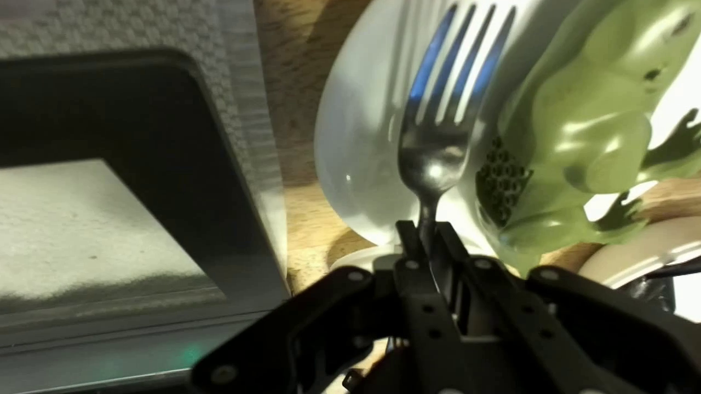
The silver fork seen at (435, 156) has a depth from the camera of 0.15 meters.
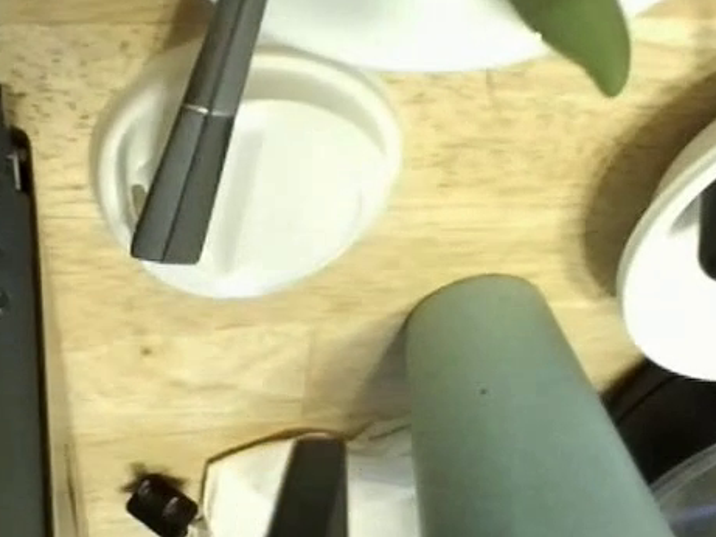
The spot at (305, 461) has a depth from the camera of 0.15 meters.
